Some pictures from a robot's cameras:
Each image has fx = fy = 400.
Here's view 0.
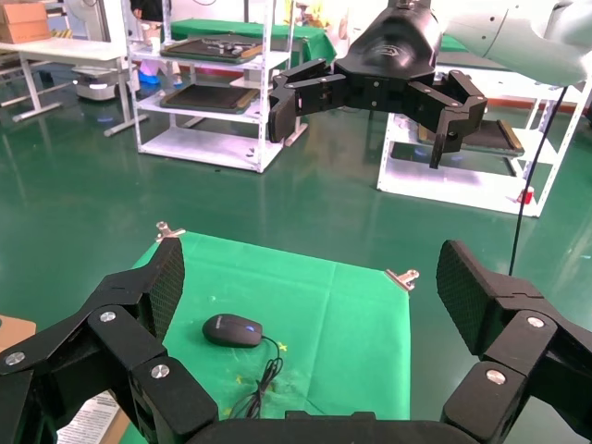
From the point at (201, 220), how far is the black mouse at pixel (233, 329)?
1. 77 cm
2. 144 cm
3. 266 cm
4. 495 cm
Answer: 2
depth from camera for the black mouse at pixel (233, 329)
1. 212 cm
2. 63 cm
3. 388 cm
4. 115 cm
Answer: 2
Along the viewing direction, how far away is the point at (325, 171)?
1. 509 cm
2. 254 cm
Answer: 2
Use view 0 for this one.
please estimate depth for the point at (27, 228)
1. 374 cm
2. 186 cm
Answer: 2
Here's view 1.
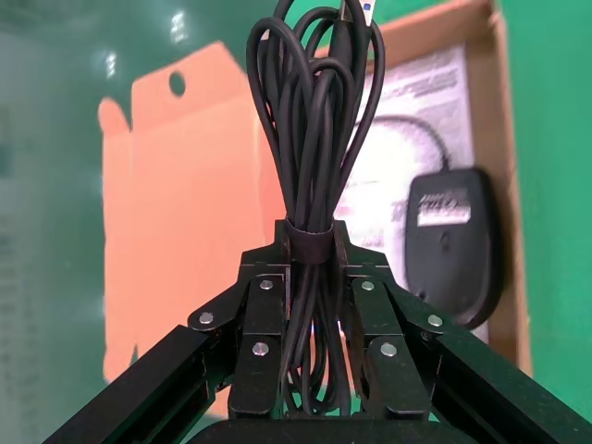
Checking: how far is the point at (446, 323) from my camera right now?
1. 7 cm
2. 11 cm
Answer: 2
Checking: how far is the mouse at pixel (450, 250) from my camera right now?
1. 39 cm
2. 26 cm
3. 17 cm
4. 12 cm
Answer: 2
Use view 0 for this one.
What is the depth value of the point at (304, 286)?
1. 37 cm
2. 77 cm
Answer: 2
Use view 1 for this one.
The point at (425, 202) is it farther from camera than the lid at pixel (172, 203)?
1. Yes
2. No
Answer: 2
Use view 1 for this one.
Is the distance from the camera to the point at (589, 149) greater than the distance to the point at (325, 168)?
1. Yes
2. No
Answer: 1
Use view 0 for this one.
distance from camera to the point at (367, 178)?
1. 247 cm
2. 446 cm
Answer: 1
